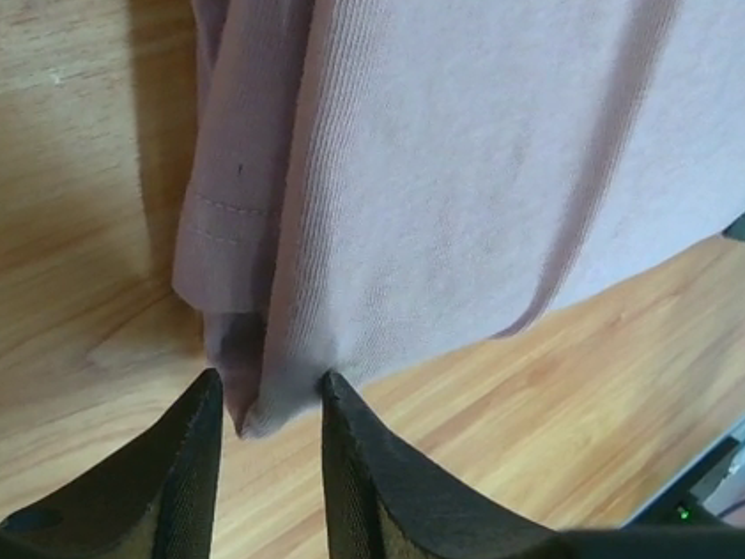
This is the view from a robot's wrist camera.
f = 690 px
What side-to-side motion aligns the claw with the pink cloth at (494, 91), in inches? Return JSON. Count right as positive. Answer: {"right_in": 1.9}
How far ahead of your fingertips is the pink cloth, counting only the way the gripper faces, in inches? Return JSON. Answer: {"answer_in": 2.0}
